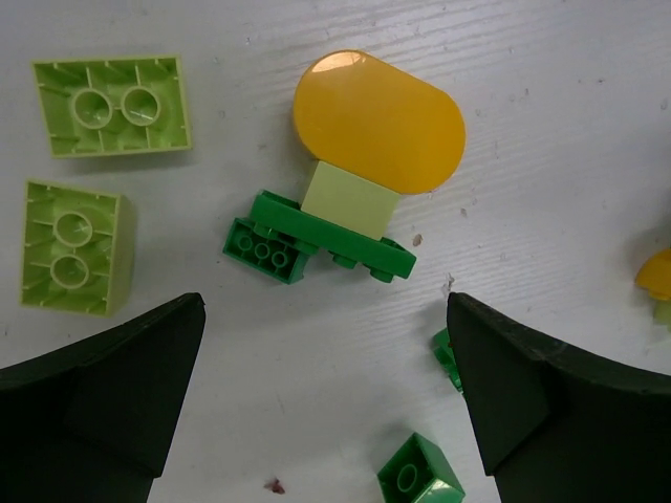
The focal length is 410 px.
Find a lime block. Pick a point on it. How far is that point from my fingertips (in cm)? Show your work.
Where the fingertips would meet: pixel (322, 302), depth ≈ 14.9 cm
Lime block: pixel (351, 199), depth ≈ 14.6 cm
Ahead = object depth - fingertip depth = 14.6 - 14.9 = -0.3 cm
Right of the fingertips ≈ 1.1 cm
Down from the fingertips ≈ -3.7 cm
Total distance = √(ahead² + right² + down²) = √((-0.3)² + 1.1² + (-3.7)²) = 3.9 cm
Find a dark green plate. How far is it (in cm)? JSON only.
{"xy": [315, 246], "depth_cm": 15.1}
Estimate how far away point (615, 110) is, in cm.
18.3
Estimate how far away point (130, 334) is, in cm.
10.4
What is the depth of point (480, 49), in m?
0.17
